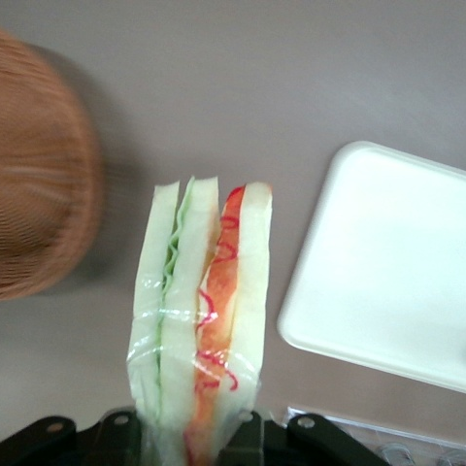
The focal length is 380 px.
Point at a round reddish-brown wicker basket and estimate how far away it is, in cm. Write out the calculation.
Location: (16, 162)
Edges: (16, 41), (16, 296)
Apparent size = 296 - 41 = 255 px
Physical size ≈ 26.7 cm
Depth = focal length * physical size / apparent size = 380 * 26.7 / 255 = 39.8 cm
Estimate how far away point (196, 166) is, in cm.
43.3
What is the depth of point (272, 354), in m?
0.496
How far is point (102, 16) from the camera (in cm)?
39.3
